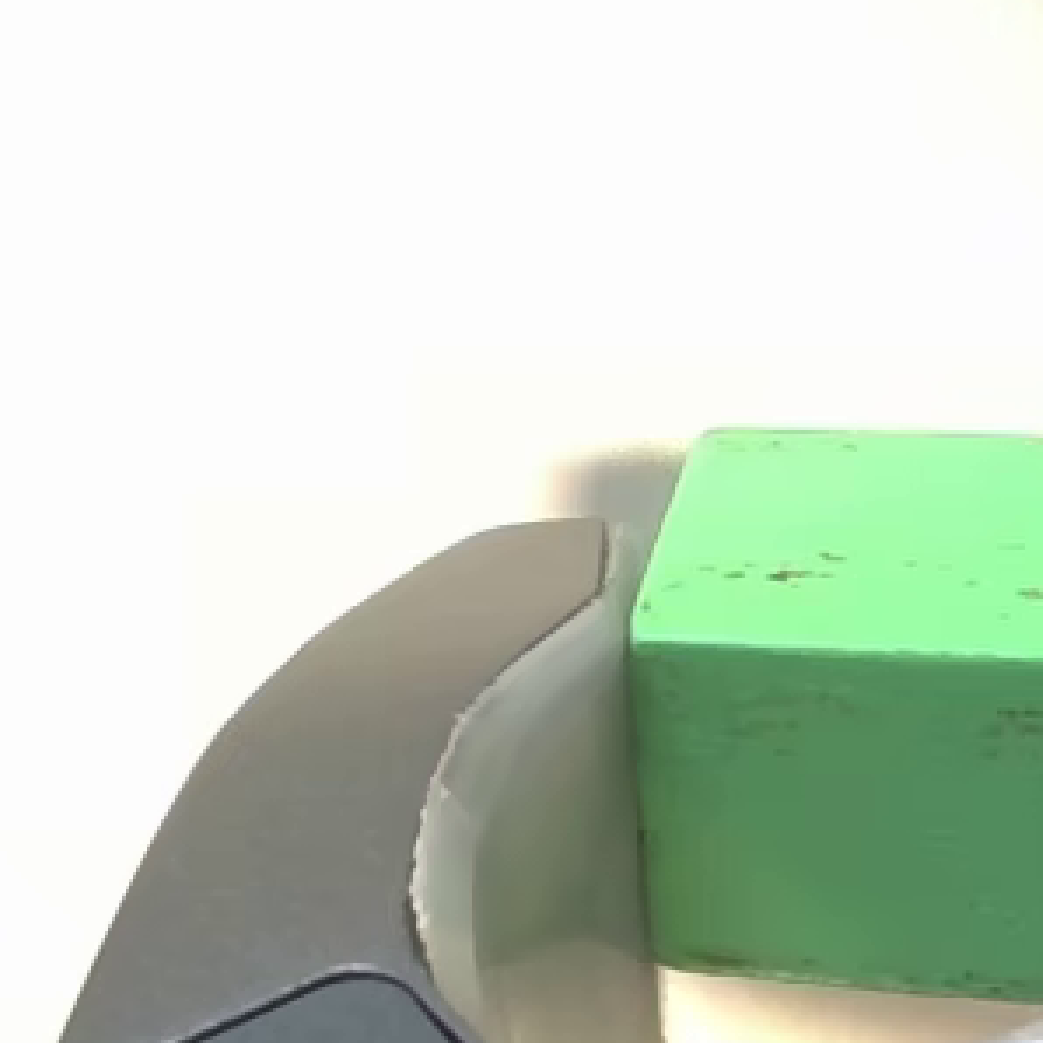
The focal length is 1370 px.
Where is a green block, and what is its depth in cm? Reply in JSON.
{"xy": [883, 698], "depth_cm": 10.1}
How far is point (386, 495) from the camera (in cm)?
14.3
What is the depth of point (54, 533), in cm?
15.8
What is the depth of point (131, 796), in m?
0.182
